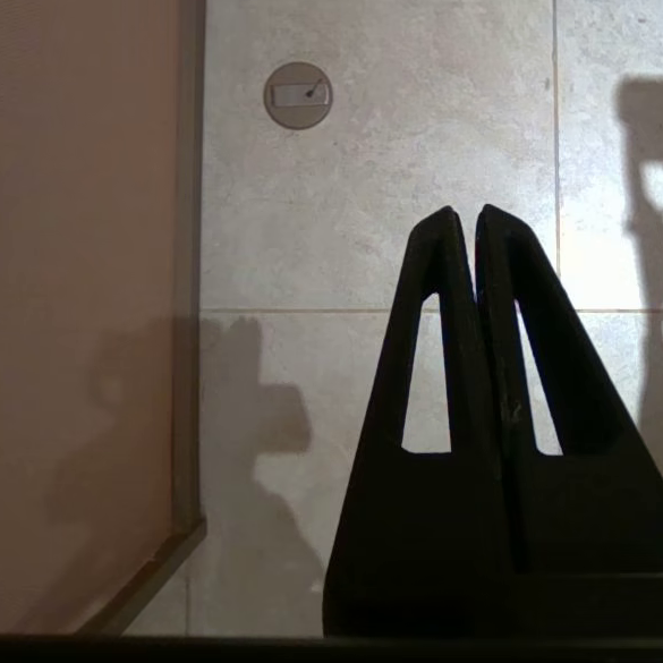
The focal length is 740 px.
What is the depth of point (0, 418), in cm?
35.7
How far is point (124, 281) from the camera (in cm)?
48.3
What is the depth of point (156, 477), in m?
0.547
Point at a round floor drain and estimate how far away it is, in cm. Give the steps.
Location: (298, 85)
Edge pixels: (264, 96), (331, 96)
Size in the image = 331 - 264 = 67 px
Actual size ~ 5.7 cm
Distance from the camera = focal length * actual size / size in the image = 740 * 5.7 / 67 = 63.0 cm
